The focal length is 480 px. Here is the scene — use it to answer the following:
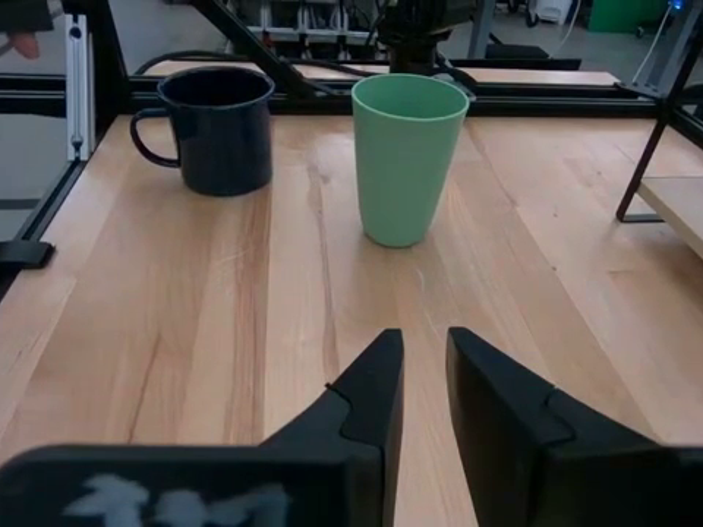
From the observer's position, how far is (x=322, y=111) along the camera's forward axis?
59.5cm

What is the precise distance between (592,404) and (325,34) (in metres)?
2.06

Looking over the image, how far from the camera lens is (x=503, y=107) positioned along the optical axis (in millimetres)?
615

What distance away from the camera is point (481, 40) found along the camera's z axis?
239.0 centimetres

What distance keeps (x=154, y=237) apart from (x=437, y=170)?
0.781ft

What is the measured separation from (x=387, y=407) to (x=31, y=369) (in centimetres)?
31.0

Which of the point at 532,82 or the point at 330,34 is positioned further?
the point at 330,34

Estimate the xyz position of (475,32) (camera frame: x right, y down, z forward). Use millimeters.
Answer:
(639, -1186, 2389)

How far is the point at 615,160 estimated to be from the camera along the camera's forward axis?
0.54m

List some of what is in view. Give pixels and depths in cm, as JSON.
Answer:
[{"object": "green cup", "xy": [407, 158], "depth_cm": 33.4}]

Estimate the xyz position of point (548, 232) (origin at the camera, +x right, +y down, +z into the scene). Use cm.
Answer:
(18.3, -2.9, 42.8)

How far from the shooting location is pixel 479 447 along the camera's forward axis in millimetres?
79

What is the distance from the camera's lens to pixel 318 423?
62 mm

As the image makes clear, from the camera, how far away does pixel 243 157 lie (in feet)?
1.41

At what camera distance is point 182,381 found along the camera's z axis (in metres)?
0.30

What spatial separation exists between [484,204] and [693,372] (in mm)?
226

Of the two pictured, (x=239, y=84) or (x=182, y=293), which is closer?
(x=182, y=293)
